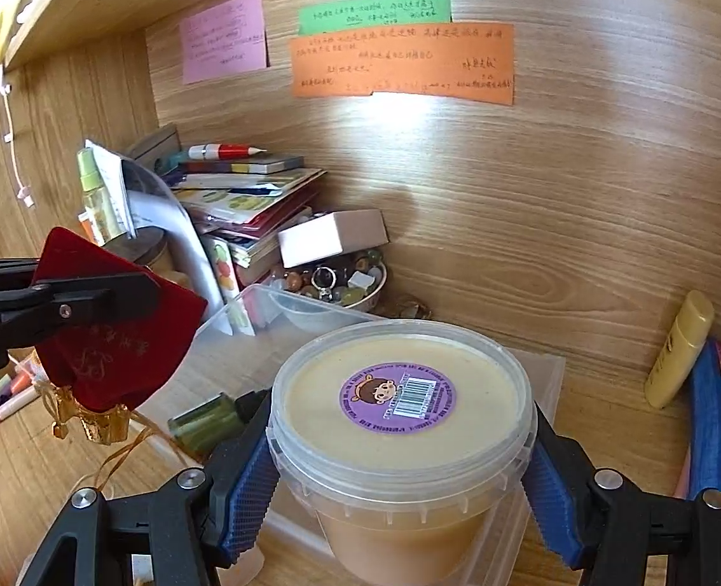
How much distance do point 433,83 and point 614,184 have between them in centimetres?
16.2

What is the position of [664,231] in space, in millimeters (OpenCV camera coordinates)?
(231, -50, 234)

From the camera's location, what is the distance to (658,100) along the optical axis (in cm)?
19.0

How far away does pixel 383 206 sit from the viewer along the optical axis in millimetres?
369

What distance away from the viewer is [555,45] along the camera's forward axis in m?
0.21

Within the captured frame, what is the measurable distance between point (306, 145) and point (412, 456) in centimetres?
35.9

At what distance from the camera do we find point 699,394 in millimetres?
203

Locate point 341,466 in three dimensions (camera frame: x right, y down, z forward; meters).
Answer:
(-0.004, 0.036, 0.077)

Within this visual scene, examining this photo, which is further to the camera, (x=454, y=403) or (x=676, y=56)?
(x=676, y=56)

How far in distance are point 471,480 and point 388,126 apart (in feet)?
1.02

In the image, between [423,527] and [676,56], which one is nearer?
[423,527]

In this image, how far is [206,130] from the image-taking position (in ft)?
1.45

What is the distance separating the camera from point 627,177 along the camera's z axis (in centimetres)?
23.4

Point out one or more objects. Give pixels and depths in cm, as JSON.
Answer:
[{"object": "white box", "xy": [334, 237], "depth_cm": 32.1}, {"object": "yellow tube", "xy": [677, 352], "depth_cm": 22.5}, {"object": "small dark green bottle", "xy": [206, 422], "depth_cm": 25.8}, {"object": "red velvet pouch", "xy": [111, 339], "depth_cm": 14.1}, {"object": "wooden desk", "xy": [626, 422], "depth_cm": 25.6}]

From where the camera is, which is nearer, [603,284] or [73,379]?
[73,379]

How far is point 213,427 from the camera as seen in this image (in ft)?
0.85

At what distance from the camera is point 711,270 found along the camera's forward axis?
22.0cm

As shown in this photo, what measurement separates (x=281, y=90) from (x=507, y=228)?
259mm
